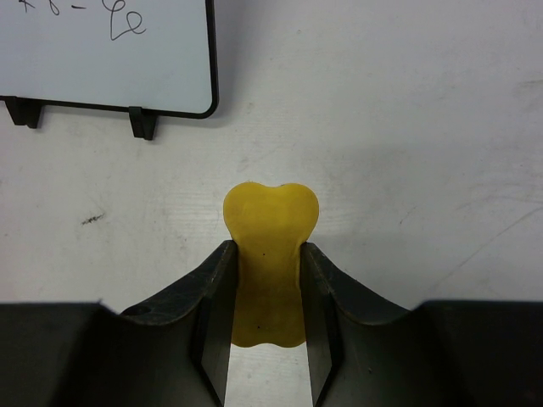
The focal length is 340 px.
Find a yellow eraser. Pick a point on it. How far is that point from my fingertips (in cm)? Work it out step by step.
Where the fingertips would meet: pixel (263, 244), depth ≈ 14.9 cm
Yellow eraser: pixel (270, 220), depth ≈ 13.6 cm
Ahead = object depth − fingertip depth = 13.6 − 14.9 = -1.3 cm
Right of the fingertips ≈ 0.3 cm
Down from the fingertips ≈ -1.1 cm
Distance = √(ahead² + right² + down²) = √((-1.3)² + 0.3² + (-1.1)²) = 1.7 cm
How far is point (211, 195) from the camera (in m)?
0.328
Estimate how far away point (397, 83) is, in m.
0.308
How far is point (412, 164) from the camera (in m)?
0.297
